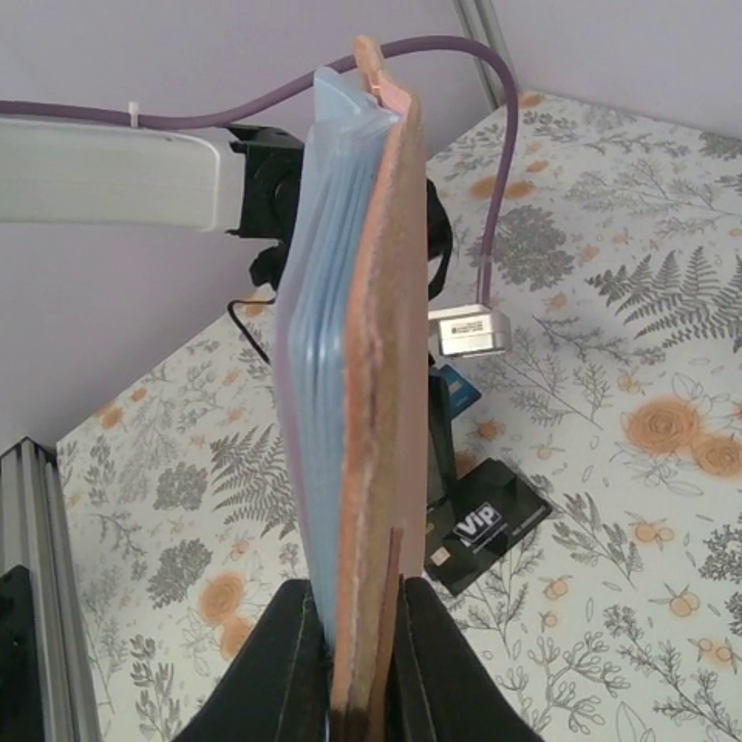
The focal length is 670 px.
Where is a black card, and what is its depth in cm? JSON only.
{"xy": [490, 510], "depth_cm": 44.7}
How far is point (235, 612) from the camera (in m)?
0.493
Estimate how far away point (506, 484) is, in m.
0.455
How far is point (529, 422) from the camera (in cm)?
48.2
